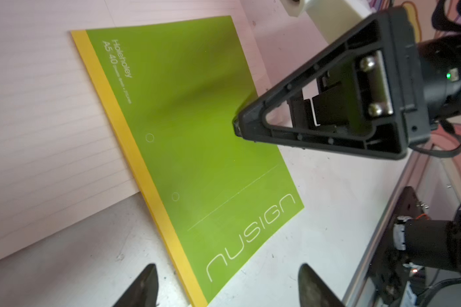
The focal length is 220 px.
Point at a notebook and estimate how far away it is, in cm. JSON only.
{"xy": [170, 76], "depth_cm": 19.4}
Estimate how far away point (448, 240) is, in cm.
28.6
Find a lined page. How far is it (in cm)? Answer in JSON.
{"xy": [17, 164], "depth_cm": 13.4}
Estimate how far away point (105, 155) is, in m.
0.160
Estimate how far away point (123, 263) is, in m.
0.154
